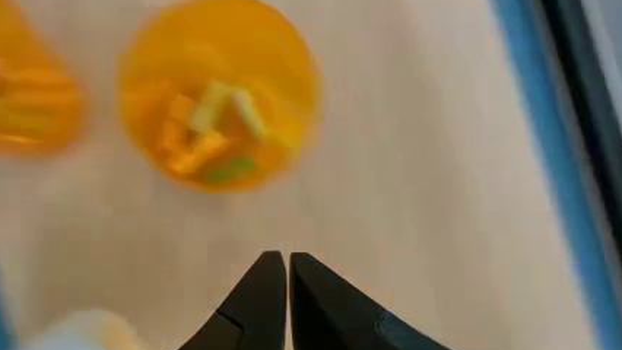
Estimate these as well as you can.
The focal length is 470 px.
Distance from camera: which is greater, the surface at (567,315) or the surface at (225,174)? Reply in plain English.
Of the surface at (567,315) and the surface at (225,174), the more distant from the viewpoint is the surface at (567,315).
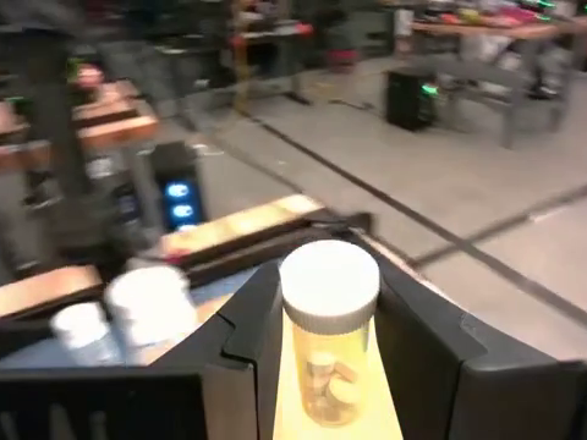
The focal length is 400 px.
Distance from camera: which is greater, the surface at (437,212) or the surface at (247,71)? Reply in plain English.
Of the surface at (437,212) and the surface at (247,71), the more distant from the viewpoint is the surface at (247,71).
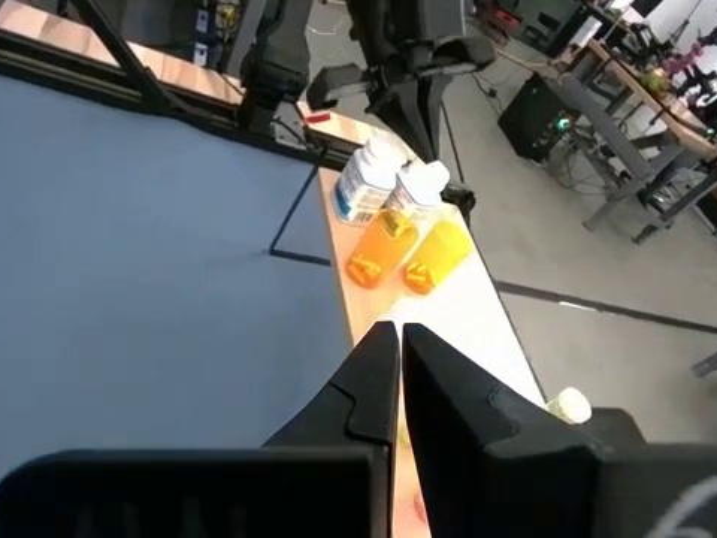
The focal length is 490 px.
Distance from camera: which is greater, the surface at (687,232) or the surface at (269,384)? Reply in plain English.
Of the surface at (687,232) and the surface at (269,384), the more distant from the viewpoint is the surface at (687,232).
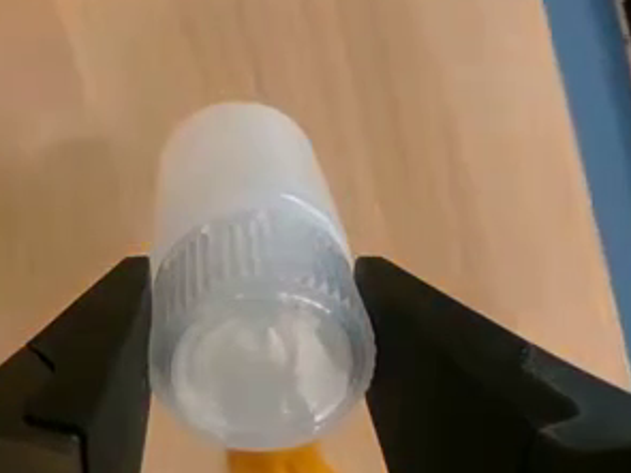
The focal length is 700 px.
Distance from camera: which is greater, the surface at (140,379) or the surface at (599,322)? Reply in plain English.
Of the surface at (140,379) and the surface at (599,322), the more distant from the viewpoint is the surface at (599,322).
